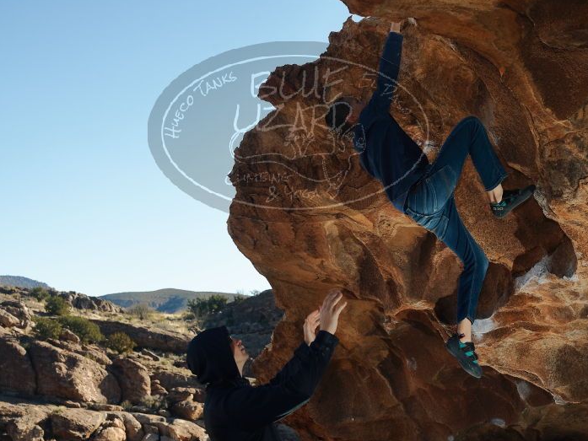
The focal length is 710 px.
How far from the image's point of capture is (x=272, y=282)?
1036 cm

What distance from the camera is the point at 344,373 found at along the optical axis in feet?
35.6

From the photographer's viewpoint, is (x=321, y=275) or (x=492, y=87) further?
(x=321, y=275)

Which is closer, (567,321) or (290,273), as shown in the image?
(567,321)

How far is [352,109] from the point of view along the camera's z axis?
528 centimetres

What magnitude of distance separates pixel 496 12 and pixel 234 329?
27544 millimetres

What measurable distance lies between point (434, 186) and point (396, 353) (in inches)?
240

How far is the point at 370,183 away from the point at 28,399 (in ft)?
49.5

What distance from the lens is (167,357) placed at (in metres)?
27.5

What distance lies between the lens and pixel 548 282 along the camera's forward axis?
6.53 metres

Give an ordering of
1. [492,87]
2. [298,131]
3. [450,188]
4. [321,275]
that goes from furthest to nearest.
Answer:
[321,275] → [298,131] → [492,87] → [450,188]

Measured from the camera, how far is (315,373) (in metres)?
3.41

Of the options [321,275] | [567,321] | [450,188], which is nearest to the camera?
[450,188]

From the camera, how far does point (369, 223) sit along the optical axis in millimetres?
8115

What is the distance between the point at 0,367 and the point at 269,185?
48.1 feet

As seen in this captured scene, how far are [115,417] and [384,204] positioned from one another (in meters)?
13.1

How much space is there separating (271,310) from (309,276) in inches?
919

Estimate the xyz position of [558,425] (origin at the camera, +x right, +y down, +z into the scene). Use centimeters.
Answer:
(367, 285, 984)

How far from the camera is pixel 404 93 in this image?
22.2 feet

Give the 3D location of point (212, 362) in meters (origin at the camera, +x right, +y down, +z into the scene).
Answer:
(-0.44, 0.76, 3.81)

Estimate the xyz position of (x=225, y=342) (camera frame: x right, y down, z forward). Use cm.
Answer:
(-38, 67, 389)

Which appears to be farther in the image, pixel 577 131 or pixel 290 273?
pixel 290 273

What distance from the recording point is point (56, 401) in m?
19.5
